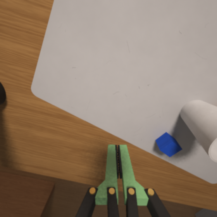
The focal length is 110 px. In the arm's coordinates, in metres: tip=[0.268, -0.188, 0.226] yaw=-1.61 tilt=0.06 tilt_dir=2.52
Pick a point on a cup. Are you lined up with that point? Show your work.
Cup: pixel (202, 125)
Going straight down, the gripper lands at: (115, 102)
Error right in the image ≈ 0.145 m
Error up in the image ≈ -0.003 m
Image right, in the arm's axes = (cos(yaw), sin(yaw)) = (cos(-1.61), sin(-1.61)) = (-0.039, -0.999)
Image up, in the arm's axes = (-sin(yaw), cos(yaw)) = (0.999, -0.039)
Move = error right * image right + error up * image up = 0.145 * (-0.039, -0.999) + (-0.003) * (0.999, -0.039) = (-0.009, -0.145) m
Target = tip + move = (0.268, -0.188) + (-0.009, -0.145) = (0.259, -0.333) m
Distance to move = sqrt((-0.009)^2 + (-0.145)^2) = 0.145 m
Lined up (within 0.02 m)? 0.145 >= 0.02, so no
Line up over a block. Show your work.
Block: pixel (168, 144)
Going straight down, the gripper lands at: (115, 102)
Error right in the image ≈ 0.126 m
Error up in the image ≈ -0.089 m
Image right, in the arm's axes = (cos(yaw), sin(yaw)) = (cos(-1.61), sin(-1.61)) = (-0.039, -0.999)
Image up, in the arm's axes = (-sin(yaw), cos(yaw)) = (0.999, -0.039)
Move = error right * image right + error up * image up = 0.126 * (-0.039, -0.999) + (-0.089) * (0.999, -0.039) = (-0.094, -0.122) m
Target = tip + move = (0.268, -0.188) + (-0.094, -0.122) = (0.174, -0.310) m
Distance to move = sqrt((-0.094)^2 + (-0.122)^2) = 0.154 m
Lined up to begin with (within 0.02 m)? 0.154 >= 0.02, so no
